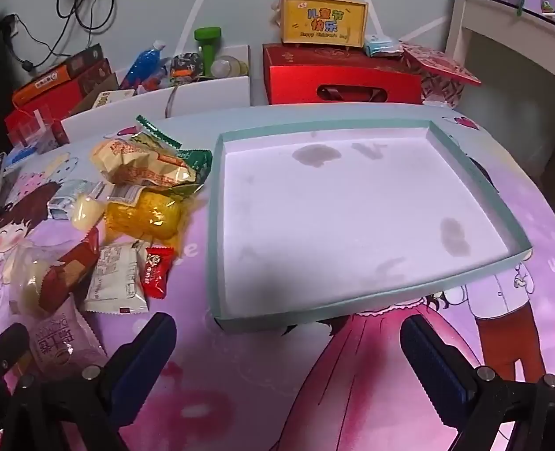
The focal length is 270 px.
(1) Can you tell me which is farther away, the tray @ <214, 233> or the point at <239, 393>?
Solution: tray @ <214, 233>
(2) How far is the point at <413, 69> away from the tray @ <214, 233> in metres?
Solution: 0.603
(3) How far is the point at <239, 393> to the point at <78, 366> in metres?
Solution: 0.127
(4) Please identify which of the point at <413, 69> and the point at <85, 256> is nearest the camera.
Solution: point at <85, 256>
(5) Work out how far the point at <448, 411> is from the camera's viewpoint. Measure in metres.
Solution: 0.057
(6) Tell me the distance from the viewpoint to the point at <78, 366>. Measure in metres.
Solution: 0.144
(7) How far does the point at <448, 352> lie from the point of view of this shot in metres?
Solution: 0.071
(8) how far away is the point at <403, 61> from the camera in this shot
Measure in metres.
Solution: 0.529
